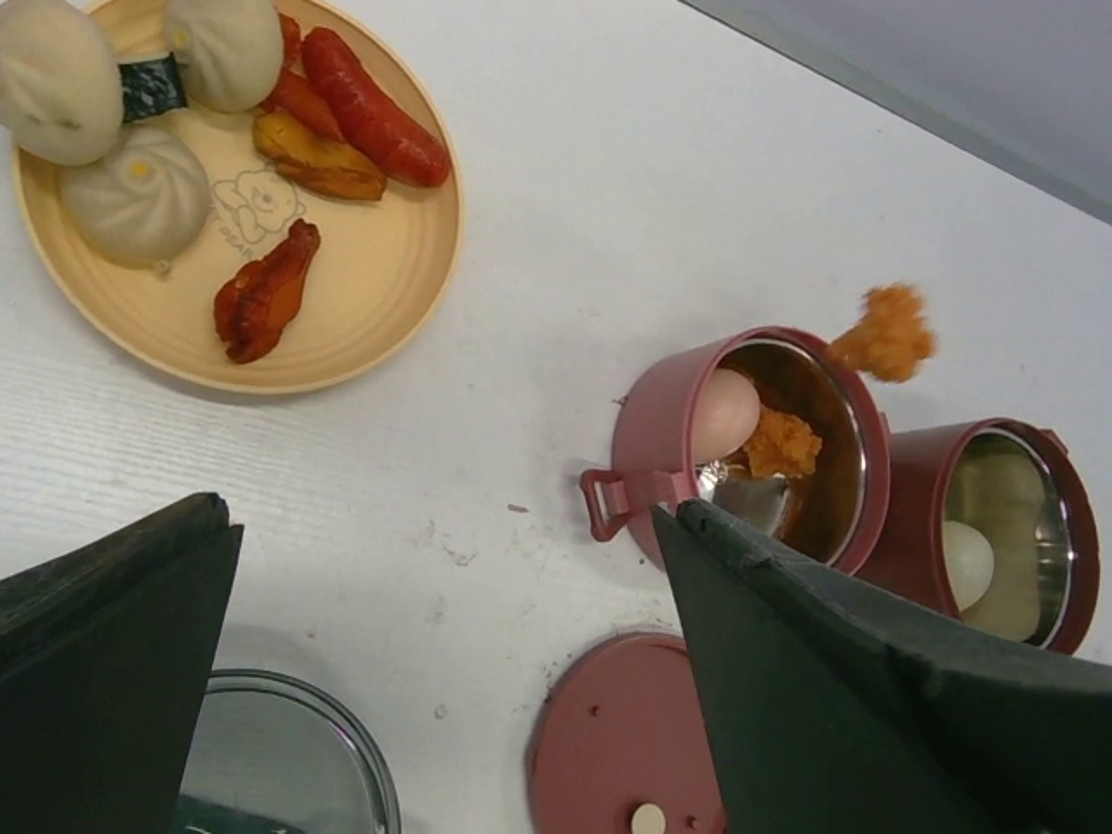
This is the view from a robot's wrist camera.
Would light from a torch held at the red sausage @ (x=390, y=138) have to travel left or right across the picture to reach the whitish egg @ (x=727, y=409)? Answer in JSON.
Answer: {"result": "right"}
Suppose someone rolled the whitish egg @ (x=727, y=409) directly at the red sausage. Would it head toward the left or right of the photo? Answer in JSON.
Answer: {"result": "left"}
